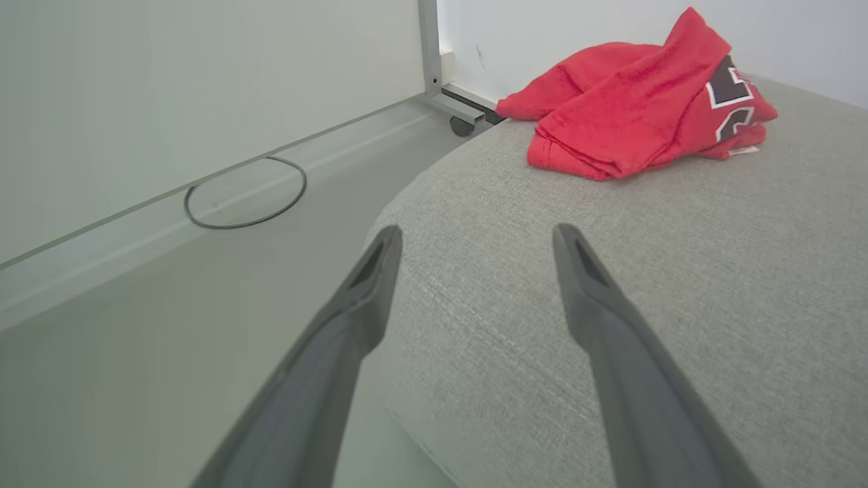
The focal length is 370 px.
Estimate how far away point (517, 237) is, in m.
0.25
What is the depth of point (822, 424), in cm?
16.2
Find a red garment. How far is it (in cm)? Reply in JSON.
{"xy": [637, 106], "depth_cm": 29.0}
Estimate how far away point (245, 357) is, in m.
0.51
